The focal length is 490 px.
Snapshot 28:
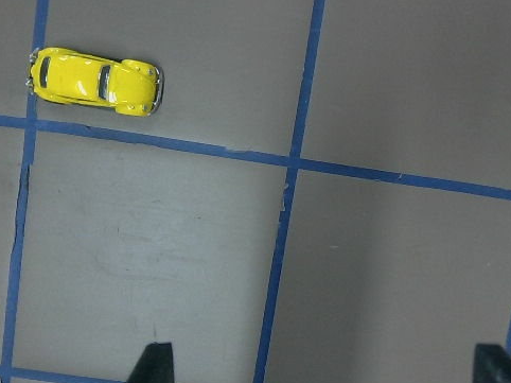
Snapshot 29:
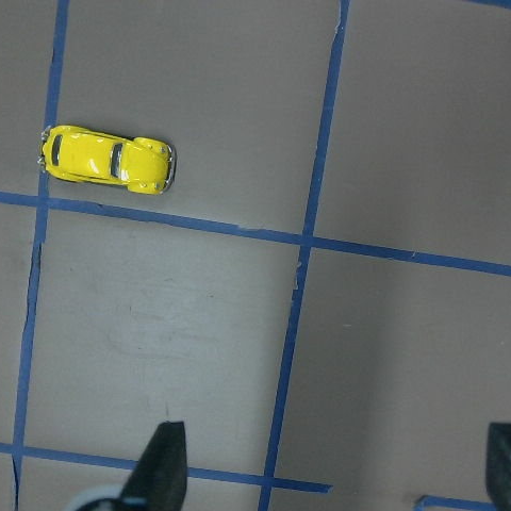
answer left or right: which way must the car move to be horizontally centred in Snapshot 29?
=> right
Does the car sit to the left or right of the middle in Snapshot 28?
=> left
